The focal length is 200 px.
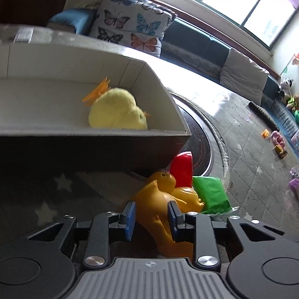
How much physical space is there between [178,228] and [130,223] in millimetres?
28

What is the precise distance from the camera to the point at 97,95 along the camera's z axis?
0.25m

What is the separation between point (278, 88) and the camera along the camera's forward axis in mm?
2016

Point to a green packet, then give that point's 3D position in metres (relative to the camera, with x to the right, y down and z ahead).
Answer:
[211, 193], at (0.081, 0.057, 0.241)

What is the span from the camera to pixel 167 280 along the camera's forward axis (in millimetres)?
50

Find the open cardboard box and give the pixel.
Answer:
[67, 134]

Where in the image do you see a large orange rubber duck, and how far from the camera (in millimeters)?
(154, 210), 166 millimeters

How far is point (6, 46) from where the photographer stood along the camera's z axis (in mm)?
204

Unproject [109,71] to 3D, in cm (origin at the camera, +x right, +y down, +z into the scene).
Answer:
(-7.2, -13.9, 32.2)

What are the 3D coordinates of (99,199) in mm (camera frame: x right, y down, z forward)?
(-55, 55, 204)

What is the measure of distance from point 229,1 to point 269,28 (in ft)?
2.61

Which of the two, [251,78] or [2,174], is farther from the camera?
[251,78]

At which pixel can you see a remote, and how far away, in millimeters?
(263, 116), 654 millimeters

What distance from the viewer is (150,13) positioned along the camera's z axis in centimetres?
130.1

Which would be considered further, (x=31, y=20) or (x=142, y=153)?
(x=31, y=20)

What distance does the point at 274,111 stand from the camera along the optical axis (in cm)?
203.3

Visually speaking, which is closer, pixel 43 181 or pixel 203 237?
pixel 203 237

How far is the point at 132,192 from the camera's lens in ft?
0.75

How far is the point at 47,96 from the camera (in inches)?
10.37

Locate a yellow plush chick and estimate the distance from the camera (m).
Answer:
[116, 112], 0.237 m

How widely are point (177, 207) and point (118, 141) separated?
0.09m

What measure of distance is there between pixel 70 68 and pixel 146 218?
0.27 m
